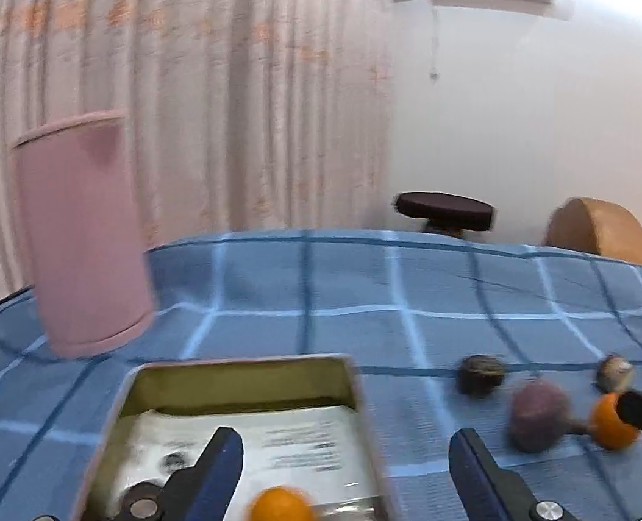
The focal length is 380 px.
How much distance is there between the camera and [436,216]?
2090 millimetres

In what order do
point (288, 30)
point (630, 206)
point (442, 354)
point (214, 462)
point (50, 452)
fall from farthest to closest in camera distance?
1. point (630, 206)
2. point (288, 30)
3. point (442, 354)
4. point (50, 452)
5. point (214, 462)

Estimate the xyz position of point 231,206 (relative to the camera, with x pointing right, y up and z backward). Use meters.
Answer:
(-0.350, 0.223, -1.455)

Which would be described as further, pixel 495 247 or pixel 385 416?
pixel 495 247

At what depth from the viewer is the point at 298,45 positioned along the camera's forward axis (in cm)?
153.0

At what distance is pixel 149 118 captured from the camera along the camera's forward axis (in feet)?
3.331

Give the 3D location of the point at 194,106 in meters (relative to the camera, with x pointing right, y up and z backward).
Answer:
(-0.424, 0.534, -1.146)

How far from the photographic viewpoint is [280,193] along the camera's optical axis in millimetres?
1612

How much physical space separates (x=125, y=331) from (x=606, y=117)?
9.175 feet

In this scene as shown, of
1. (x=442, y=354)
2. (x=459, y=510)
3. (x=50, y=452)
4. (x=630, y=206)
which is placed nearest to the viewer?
(x=459, y=510)

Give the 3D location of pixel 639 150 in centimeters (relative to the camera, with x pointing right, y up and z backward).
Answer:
(209.0, 89.4, -177.9)

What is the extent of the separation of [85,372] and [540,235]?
271.6 centimetres

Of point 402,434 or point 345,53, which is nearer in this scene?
point 402,434

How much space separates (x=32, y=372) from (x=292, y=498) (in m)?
0.305

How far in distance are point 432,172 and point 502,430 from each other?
8.379ft

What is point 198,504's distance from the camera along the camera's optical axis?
7.1 cm

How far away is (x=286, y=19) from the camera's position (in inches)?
53.98

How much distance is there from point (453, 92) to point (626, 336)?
242.7 centimetres

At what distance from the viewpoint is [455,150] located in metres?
2.468

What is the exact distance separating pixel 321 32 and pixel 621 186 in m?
2.108

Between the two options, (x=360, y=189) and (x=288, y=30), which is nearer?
(x=288, y=30)

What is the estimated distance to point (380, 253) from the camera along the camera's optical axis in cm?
45.1

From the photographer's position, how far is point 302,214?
1.846 m
